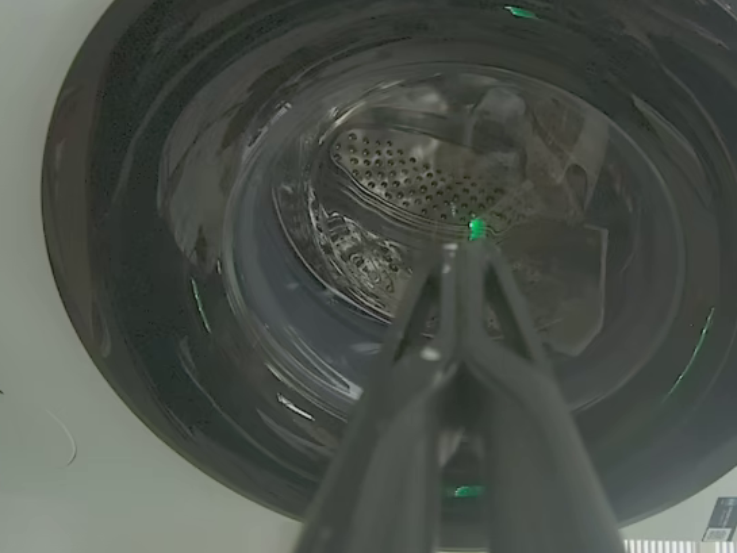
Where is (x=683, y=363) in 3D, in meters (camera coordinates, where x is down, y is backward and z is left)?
(0.060, -0.428, -0.212)

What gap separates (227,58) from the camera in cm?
37.4

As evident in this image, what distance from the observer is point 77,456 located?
64.4 centimetres

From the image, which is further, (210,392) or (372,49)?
(210,392)

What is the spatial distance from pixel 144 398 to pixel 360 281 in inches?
6.74

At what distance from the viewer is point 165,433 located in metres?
0.515

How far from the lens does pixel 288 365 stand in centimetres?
51.0

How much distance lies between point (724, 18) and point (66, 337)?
1.689ft

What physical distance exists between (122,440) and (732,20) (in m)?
0.568

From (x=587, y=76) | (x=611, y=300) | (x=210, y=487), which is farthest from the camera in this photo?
(x=210, y=487)

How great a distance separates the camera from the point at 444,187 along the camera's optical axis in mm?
445

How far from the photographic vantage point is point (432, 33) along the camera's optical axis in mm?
352

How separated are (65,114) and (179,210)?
0.084 m

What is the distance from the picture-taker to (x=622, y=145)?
0.360 metres

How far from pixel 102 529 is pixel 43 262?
1.006 feet

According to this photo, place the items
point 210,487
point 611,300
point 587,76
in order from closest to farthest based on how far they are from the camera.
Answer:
point 587,76, point 611,300, point 210,487

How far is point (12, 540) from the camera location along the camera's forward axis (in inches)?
29.13

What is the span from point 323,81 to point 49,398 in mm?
390

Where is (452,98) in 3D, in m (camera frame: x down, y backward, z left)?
(-0.110, -0.398, -0.051)

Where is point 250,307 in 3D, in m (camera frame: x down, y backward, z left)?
(0.021, -0.491, 0.081)

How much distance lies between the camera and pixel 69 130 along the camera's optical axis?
41.4 centimetres

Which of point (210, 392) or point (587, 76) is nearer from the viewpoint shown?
point (587, 76)
